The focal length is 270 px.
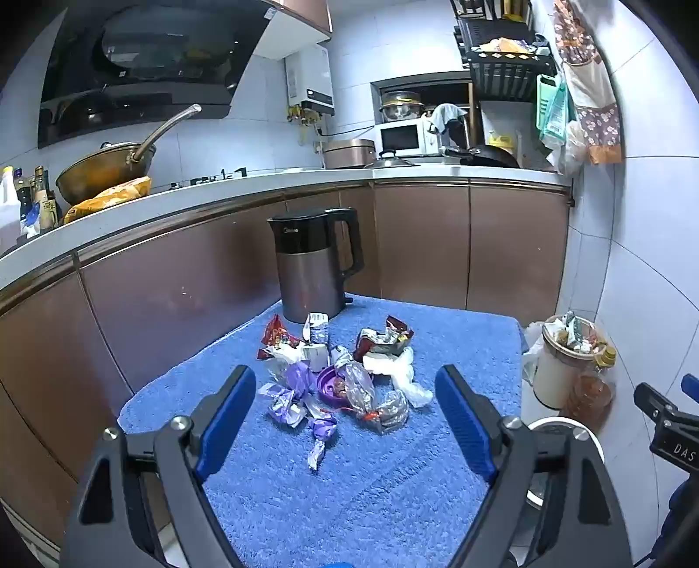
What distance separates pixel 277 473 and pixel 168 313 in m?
0.378

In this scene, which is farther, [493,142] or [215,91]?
[493,142]

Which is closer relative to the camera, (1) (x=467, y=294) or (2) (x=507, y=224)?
(2) (x=507, y=224)

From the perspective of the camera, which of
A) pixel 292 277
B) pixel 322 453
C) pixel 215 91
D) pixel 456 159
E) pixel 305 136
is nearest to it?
pixel 322 453

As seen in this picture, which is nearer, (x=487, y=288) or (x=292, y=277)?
(x=292, y=277)

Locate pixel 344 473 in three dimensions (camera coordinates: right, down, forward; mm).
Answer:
(-2, 205, 257)

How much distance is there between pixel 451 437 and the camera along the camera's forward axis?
0.918 feet

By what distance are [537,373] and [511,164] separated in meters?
0.876

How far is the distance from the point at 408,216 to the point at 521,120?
0.988 metres

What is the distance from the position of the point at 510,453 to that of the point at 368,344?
0.404m

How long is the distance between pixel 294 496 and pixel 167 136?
4.076 feet

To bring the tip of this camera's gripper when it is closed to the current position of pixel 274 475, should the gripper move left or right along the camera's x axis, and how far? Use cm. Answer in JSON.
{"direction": "left", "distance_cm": 8.4}

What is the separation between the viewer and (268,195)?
656 millimetres

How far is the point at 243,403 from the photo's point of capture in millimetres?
97

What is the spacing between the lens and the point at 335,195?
3.063 feet

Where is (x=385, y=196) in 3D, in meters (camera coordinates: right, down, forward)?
(0.185, -0.451, 1.179)

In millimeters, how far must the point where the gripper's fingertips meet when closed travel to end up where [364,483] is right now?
207

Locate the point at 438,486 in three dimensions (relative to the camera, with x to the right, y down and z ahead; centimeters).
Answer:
(10.0, 20.7, 22.1)

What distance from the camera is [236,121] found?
1.071 metres

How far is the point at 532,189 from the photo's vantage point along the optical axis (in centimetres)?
83.4

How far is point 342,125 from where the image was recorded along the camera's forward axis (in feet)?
5.324

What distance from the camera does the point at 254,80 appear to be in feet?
3.553

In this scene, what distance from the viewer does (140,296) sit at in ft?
1.297

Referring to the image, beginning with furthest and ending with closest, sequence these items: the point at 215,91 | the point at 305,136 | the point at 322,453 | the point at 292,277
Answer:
the point at 305,136, the point at 215,91, the point at 292,277, the point at 322,453

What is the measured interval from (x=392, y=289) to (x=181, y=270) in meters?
1.057

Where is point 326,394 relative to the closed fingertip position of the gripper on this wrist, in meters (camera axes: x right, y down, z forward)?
(-0.028, 0.111, 0.240)

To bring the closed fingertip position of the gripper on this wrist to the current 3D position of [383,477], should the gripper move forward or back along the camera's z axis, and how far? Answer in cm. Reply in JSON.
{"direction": "forward", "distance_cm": 11.4}
